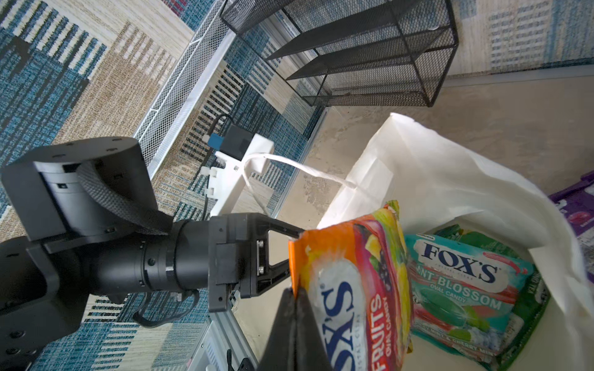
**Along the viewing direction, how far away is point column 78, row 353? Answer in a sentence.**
Its depth is about 49.1 centimetres.

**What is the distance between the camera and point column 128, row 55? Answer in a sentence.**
Its depth is about 42.9 centimetres.

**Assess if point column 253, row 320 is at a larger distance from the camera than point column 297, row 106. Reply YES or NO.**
NO

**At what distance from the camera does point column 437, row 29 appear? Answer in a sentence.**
I'd estimate 35.6 centimetres.

